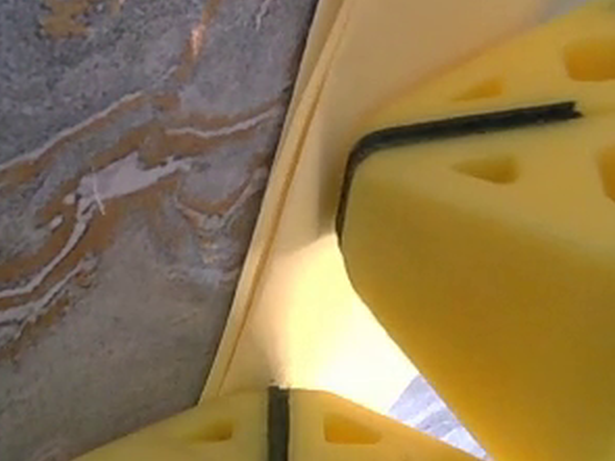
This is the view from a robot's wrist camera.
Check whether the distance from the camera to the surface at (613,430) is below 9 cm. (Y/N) Y
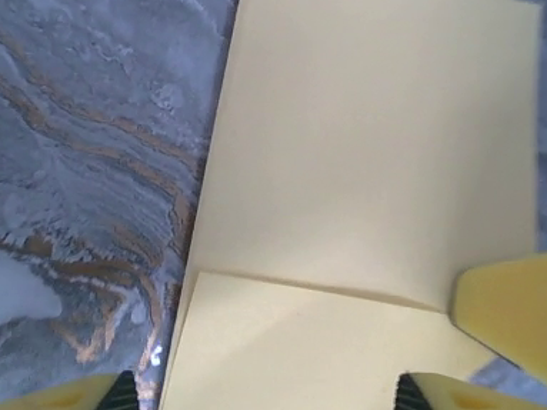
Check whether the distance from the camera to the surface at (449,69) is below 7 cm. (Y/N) N
